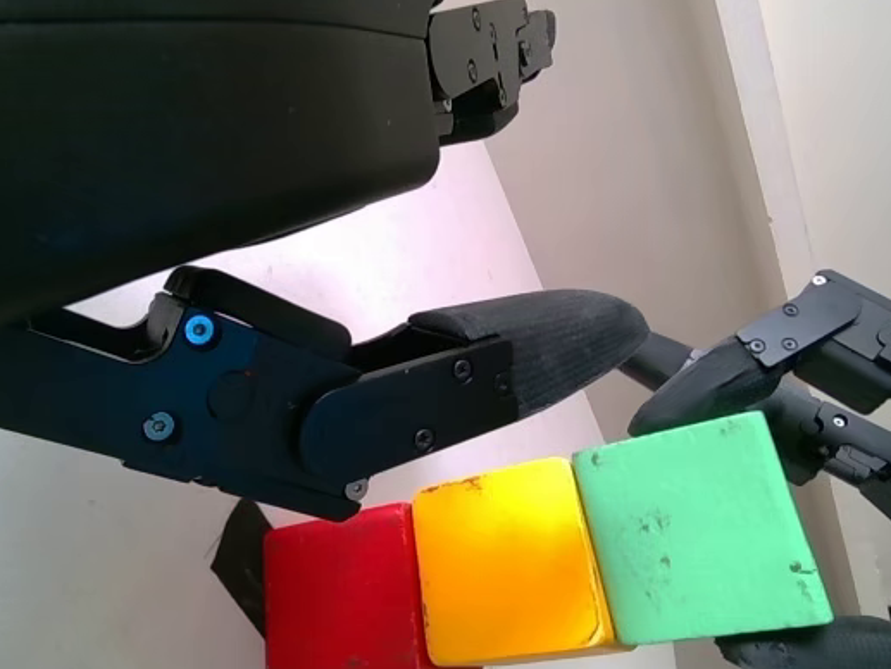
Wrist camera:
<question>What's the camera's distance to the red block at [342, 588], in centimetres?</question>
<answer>18.2 centimetres</answer>
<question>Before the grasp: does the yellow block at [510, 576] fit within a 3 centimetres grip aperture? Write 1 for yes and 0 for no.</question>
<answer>0</answer>
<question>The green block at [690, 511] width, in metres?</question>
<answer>0.044 metres</answer>
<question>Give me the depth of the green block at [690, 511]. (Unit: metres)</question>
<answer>0.156 metres</answer>
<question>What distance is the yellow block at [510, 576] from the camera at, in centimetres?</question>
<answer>16.5 centimetres</answer>
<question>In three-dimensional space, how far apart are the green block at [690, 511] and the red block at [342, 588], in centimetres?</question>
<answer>9.1 centimetres</answer>
